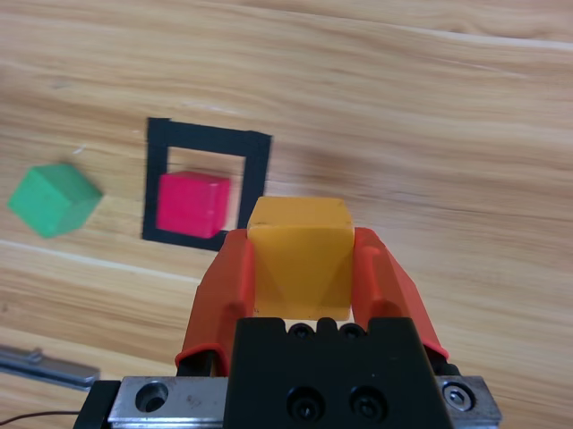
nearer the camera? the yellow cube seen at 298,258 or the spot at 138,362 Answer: Looks like the yellow cube seen at 298,258.
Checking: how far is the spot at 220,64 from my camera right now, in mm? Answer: Somewhere near 263 millimeters.
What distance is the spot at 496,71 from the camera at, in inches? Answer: It's about 9.4 inches away.
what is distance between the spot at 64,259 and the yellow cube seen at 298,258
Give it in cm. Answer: 27.8 centimeters
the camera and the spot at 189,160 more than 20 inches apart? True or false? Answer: false
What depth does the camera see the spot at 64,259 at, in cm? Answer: It's 31.9 centimeters away.
